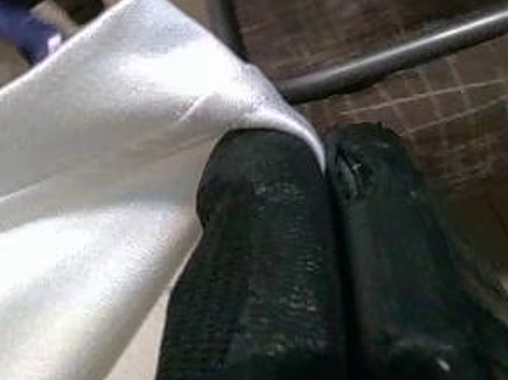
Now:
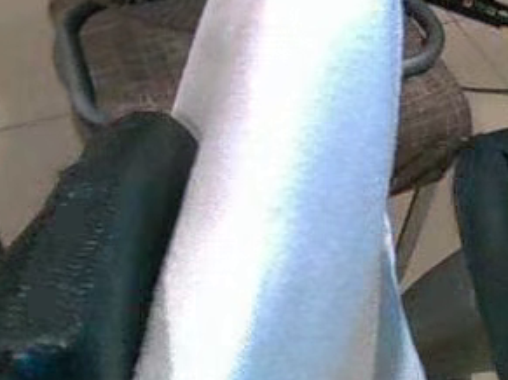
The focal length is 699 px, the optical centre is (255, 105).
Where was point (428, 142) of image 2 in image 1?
out of view
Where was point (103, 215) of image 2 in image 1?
on the gripper
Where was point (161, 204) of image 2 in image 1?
on the gripper
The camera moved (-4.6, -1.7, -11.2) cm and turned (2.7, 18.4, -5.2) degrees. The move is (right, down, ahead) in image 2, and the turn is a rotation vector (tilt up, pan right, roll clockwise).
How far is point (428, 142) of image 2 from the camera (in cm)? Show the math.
Match in image 1: out of view, so can't triangulate
Depth by eye ~ 77.8 cm
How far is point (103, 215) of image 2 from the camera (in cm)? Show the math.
Match in image 1: it moves with the camera, so can't triangulate
Depth by eye ~ 6.8 cm
